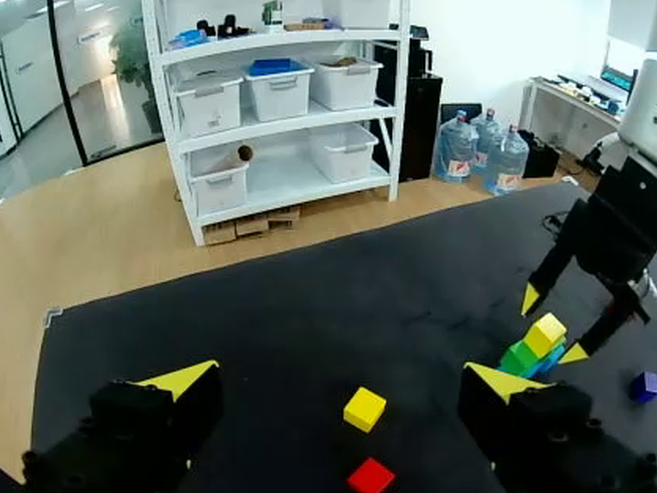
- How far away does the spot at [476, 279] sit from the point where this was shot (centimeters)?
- 45 centimetres
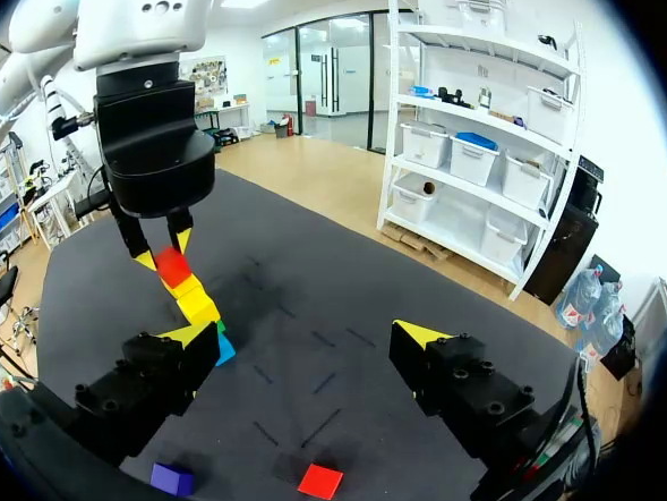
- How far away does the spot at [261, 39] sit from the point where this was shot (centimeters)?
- 296 centimetres
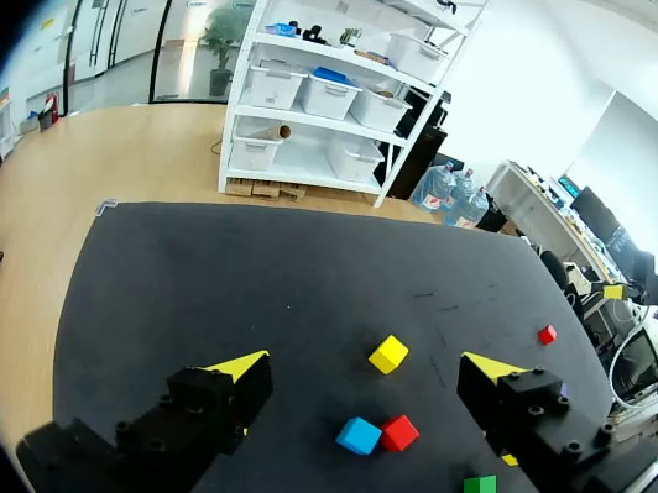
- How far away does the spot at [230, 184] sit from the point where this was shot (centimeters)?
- 154 centimetres
